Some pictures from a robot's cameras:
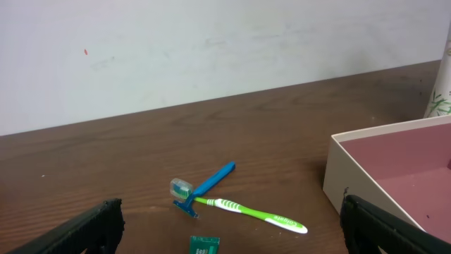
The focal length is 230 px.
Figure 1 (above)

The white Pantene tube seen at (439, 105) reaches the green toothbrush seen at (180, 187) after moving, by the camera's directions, 37.9 cm to the left, 11.6 cm down and 1.6 cm back.
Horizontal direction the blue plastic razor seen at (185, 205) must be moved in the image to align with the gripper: right.
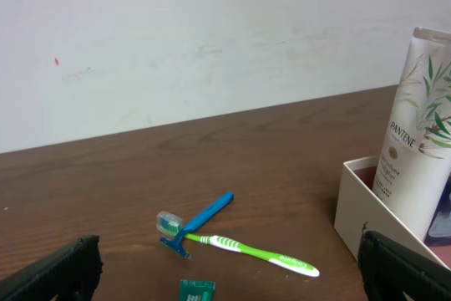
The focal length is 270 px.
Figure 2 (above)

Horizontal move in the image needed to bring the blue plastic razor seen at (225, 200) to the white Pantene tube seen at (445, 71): right.
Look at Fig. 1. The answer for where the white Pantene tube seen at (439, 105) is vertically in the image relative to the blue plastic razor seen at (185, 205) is up.
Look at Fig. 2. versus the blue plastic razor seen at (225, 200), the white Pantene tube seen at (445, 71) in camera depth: closer
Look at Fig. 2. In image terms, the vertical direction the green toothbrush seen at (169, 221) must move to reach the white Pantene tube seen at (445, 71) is up.
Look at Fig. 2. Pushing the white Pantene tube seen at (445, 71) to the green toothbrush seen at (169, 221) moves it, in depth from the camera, farther
